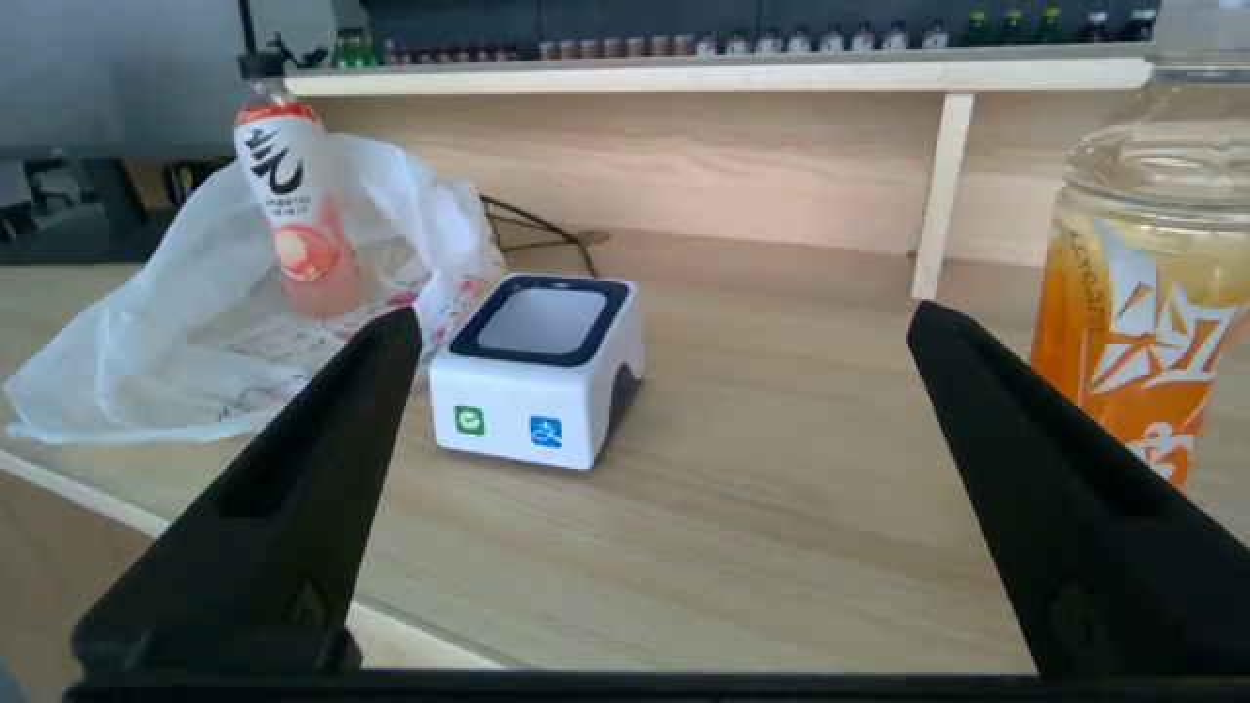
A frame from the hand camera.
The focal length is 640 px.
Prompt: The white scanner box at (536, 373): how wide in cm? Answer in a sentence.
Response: The real-world width of the white scanner box at (536, 373) is close to 12.7 cm.

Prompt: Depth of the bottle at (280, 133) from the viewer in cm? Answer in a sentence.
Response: Measured from the camera, the bottle at (280, 133) is 50.4 cm away.

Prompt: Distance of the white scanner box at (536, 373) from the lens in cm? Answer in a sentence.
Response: The white scanner box at (536, 373) has a depth from the camera of 33.9 cm.

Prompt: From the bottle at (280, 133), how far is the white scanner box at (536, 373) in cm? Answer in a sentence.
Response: The estimated distance from the white scanner box at (536, 373) to the bottle at (280, 133) is 33.4 cm.

